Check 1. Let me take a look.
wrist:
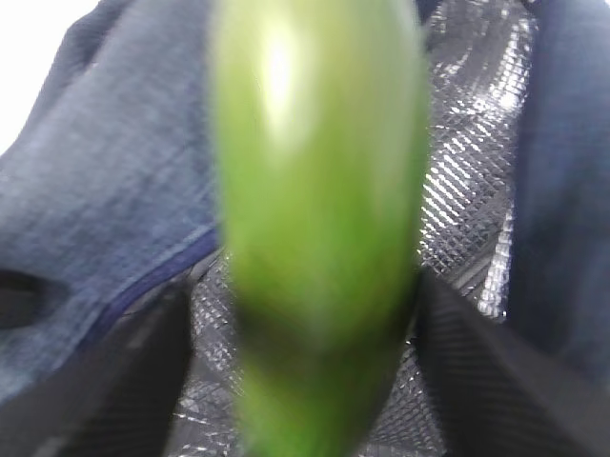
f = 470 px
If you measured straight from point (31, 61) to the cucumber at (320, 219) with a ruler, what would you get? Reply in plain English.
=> Roughly 473 mm in a straight line.
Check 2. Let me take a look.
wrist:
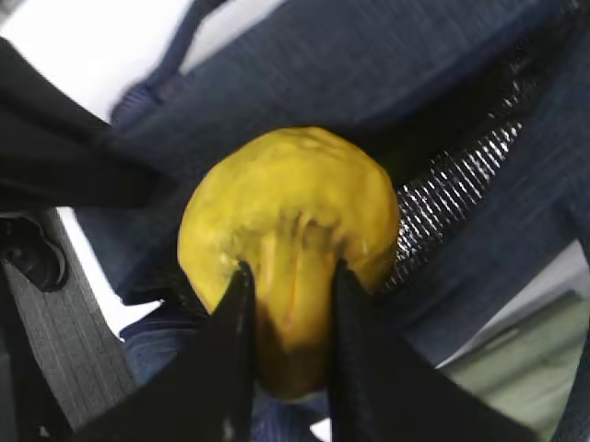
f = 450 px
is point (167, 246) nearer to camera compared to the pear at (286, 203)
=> no
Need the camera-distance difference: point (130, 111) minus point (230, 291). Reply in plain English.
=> Roughly 36 mm farther from the camera.
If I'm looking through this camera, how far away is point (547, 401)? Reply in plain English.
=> Looks like 250 mm.
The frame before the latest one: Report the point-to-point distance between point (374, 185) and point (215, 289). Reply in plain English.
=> 255 mm or so.
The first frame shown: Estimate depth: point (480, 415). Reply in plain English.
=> Around 81 mm.
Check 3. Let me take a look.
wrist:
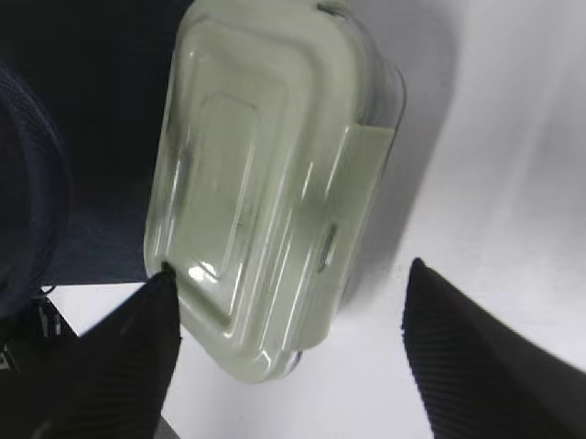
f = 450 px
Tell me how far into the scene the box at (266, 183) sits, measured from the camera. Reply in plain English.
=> 156 mm from the camera.
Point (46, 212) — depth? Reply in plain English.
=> It's roughly 197 mm from the lens.
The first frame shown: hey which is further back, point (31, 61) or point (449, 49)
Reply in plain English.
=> My answer is point (31, 61).
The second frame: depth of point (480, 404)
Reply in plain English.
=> The depth is 64 mm.
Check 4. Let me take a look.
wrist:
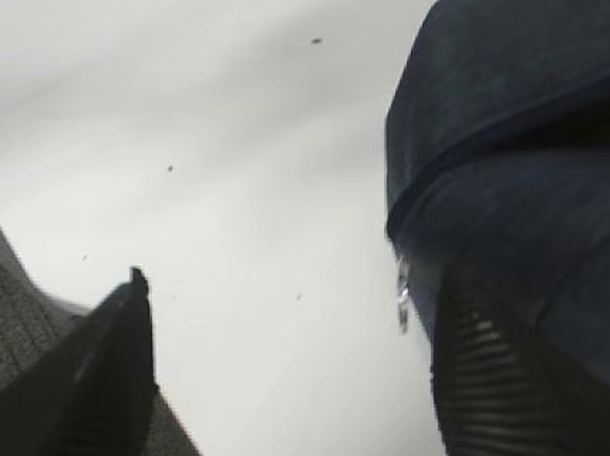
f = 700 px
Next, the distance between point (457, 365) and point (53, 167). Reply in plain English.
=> About 396 mm, straight-line.
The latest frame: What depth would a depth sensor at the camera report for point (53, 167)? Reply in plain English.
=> I'd estimate 452 mm.
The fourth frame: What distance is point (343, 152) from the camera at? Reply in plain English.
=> The camera is 419 mm from point (343, 152).
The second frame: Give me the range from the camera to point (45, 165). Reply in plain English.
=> Roughly 137 mm from the viewpoint.
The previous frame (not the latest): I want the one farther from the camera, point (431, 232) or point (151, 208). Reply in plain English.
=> I think point (151, 208).
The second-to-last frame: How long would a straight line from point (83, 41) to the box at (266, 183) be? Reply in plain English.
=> Close to 121 mm.
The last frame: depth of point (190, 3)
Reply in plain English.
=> Close to 526 mm.
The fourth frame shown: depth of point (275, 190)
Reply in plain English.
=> 411 mm from the camera.
